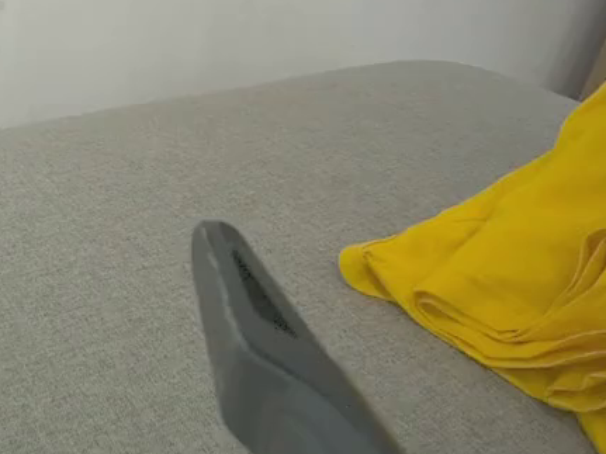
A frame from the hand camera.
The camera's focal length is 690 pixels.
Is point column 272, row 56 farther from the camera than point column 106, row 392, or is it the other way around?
That's point column 272, row 56.
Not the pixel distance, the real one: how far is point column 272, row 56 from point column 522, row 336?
approx 0.516m
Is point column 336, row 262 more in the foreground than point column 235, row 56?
Yes.
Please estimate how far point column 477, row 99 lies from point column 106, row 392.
About 0.426m.
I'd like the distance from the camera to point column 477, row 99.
0.588m, roughly.
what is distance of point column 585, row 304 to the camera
I'd say 0.304m.
